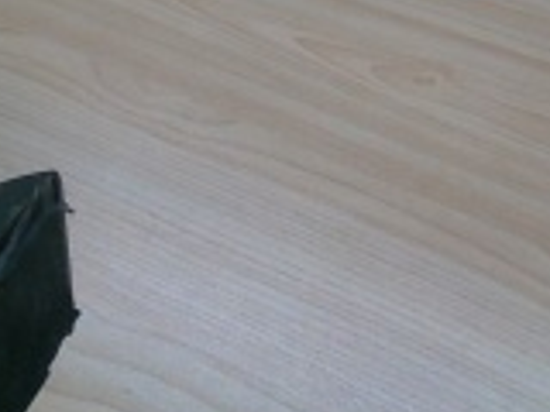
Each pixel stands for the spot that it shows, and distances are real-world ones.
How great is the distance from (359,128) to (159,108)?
0.273ft

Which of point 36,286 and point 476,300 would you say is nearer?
point 36,286

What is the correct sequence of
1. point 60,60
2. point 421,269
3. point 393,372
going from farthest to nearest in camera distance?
1. point 60,60
2. point 421,269
3. point 393,372

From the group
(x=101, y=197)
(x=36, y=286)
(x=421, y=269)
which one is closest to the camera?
(x=36, y=286)

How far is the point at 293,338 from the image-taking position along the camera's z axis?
0.240 metres

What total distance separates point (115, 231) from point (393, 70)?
14.0 cm

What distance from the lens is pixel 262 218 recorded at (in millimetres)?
272

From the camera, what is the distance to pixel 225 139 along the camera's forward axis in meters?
0.299

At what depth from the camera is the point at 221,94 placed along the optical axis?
0.316 meters

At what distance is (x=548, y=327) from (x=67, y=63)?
227mm

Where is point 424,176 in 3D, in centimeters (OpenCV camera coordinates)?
(5.7, -1.1, 28.4)

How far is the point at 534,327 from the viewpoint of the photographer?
241mm

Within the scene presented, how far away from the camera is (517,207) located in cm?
27.3

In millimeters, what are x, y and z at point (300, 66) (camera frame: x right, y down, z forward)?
(12, -62, 328)

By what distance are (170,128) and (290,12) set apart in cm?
9.5

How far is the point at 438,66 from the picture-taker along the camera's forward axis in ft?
1.071

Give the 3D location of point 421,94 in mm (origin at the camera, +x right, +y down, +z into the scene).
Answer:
(62, -48, 314)

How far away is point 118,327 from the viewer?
24.3 cm

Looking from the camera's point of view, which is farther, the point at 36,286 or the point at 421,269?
the point at 421,269

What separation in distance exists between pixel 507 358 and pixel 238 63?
17.1 centimetres

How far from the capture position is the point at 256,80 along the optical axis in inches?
12.66

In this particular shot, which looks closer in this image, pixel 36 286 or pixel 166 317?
pixel 36 286
